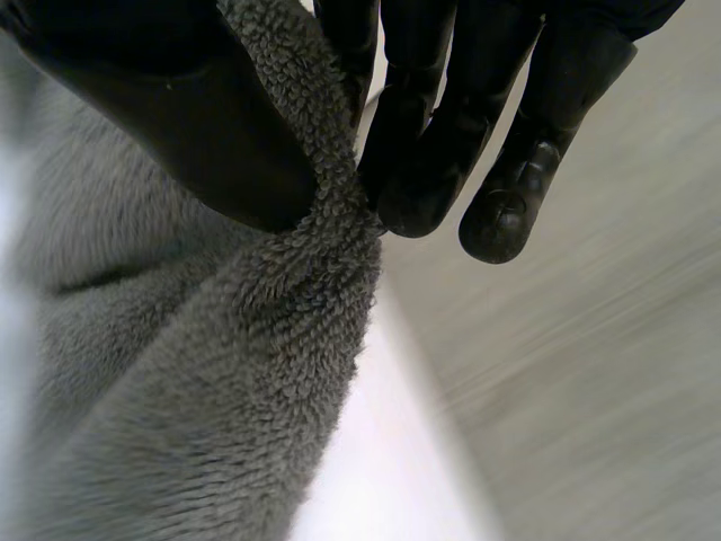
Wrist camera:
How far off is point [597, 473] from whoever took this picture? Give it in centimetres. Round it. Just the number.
52
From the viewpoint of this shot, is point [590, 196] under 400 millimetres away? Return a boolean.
false
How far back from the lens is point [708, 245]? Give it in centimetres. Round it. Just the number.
51
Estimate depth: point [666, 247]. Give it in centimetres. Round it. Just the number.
54
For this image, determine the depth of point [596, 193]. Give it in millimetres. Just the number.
599
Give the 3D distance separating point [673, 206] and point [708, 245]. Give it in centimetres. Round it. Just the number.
6
